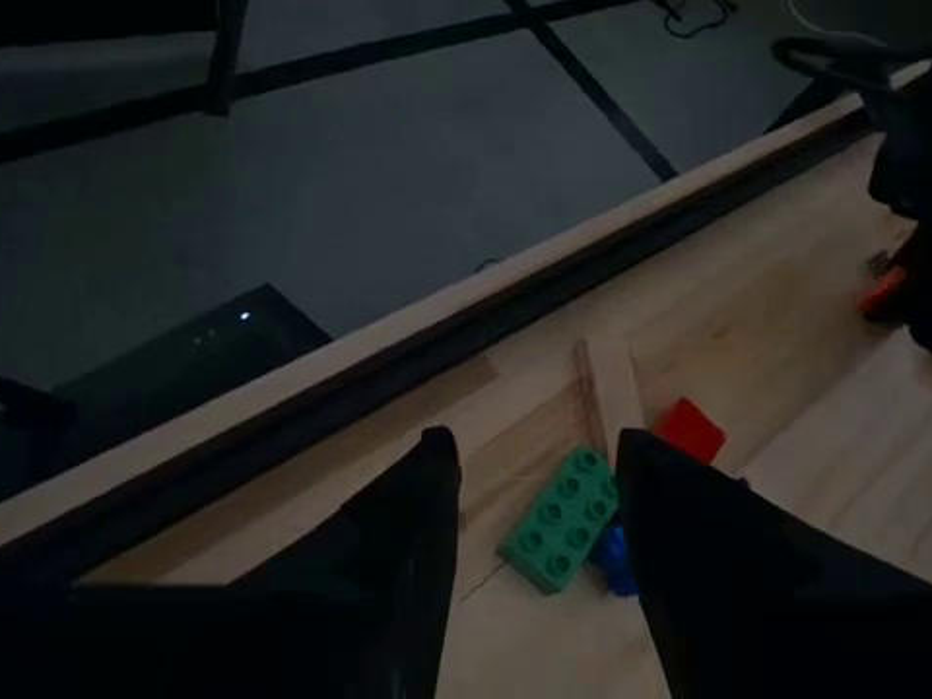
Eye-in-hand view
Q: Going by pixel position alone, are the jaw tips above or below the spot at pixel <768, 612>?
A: above
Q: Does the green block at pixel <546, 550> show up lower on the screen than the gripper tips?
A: yes
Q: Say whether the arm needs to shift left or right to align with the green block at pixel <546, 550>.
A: right
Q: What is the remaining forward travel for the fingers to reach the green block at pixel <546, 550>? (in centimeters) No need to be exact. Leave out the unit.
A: 13
